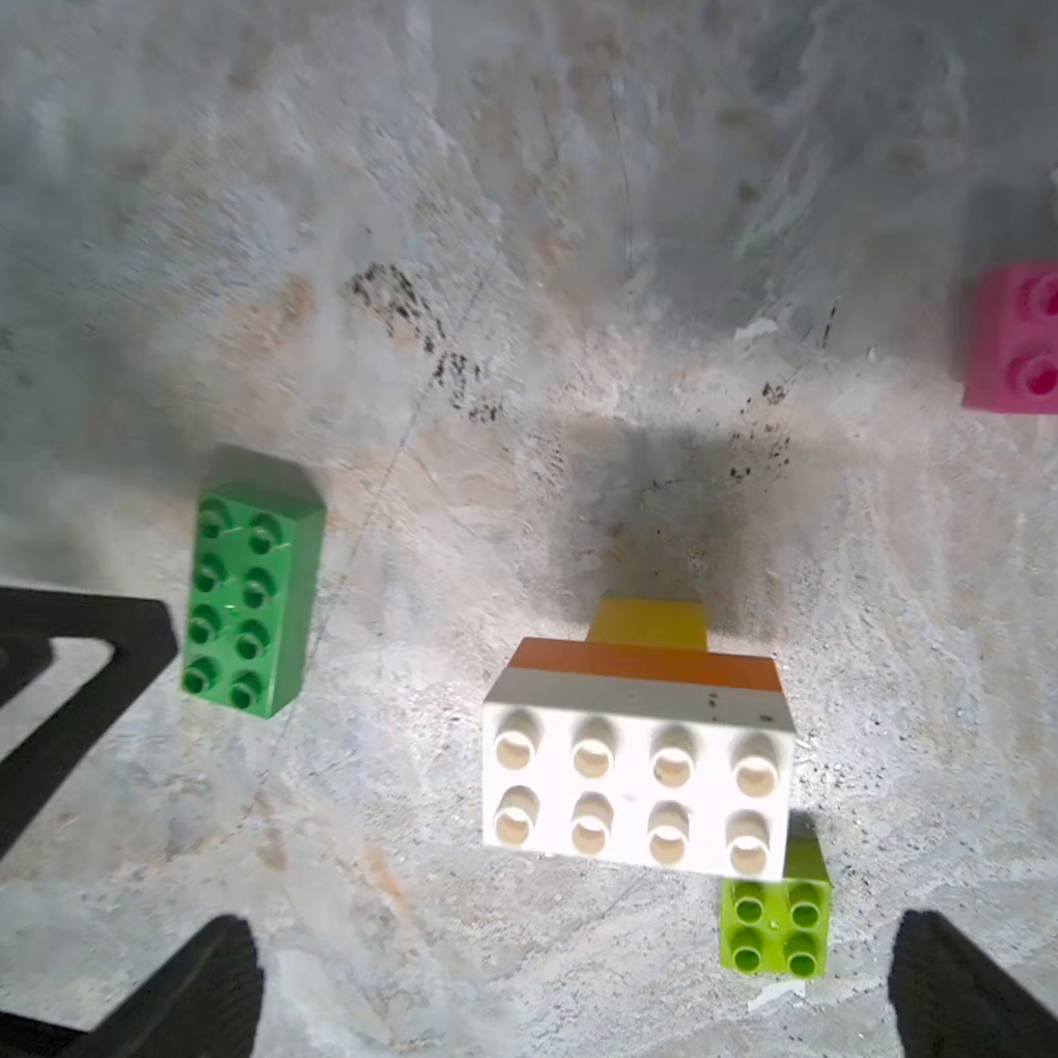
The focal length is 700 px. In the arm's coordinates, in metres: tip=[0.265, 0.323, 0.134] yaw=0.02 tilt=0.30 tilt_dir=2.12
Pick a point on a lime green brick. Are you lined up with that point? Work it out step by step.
Lime green brick: pixel (259, 530)
Where the gripper would land: (605, 772)
Offset right in the picture ≈ -0.109 m
Offset up in the picture ≈ 0.032 m
Picture right, in the arm's axes = (cos(yaw), sin(yaw)) = (cos(0.02), sin(0.02)) = (1.000, 0.020)
Picture up, in the arm's axes = (-sin(yaw), cos(yaw)) = (-0.020, 1.000)
Move = offset right × picture right + offset up × picture up = -0.109 × (1.000, 0.020) + 0.032 × (-0.020, 1.000) = (-0.110, 0.030) m
Goal = tip + move = (0.265, 0.323) + (-0.110, 0.030) = (0.155, 0.353) m
Distance to move = √((-0.110)² + 0.030²) = 0.114 m
Lined up (within 0.02 m)? 0.114 ≥ 0.02, so no
